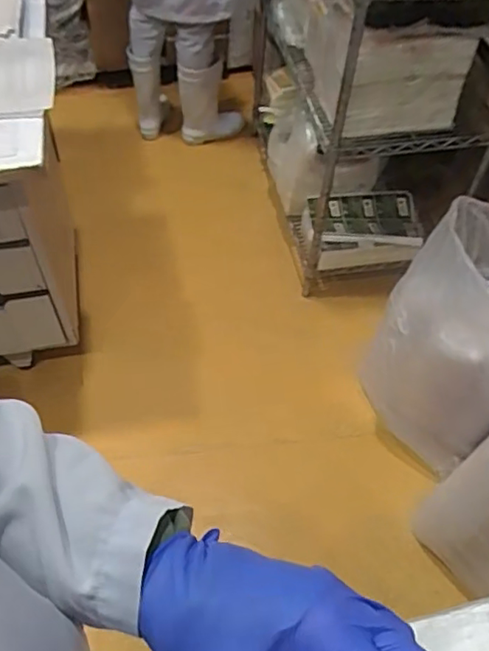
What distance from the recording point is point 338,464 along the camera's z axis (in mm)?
1529

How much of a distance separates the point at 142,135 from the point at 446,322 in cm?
167.2

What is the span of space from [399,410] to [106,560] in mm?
1313

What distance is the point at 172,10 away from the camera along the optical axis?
1994mm

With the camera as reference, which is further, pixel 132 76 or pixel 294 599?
pixel 132 76

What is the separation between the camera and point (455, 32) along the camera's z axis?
141.7cm

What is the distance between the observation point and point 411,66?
4.683ft

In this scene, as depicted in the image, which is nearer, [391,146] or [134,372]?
[391,146]

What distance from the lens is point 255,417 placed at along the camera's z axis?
165.4 centimetres

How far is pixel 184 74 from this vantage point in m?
2.278

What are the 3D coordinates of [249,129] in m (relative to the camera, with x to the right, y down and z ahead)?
(0.015, -0.725, 2.264)

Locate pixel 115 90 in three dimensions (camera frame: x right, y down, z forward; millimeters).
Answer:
(-550, -984, 2550)

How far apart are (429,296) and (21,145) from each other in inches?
34.01

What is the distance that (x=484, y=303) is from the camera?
1148mm

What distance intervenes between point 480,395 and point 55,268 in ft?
3.986

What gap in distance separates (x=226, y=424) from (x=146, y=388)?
0.892 ft

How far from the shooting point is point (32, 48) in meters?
1.232

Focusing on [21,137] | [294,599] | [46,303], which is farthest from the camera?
[46,303]

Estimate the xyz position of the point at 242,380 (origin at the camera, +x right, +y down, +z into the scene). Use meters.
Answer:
(-0.008, 0.170, 1.750)

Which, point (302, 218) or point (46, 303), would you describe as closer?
point (46, 303)

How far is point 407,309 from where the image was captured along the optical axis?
133.9cm

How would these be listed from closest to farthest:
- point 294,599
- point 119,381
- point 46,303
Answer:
point 294,599 → point 46,303 → point 119,381

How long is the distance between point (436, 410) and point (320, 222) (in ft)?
2.045
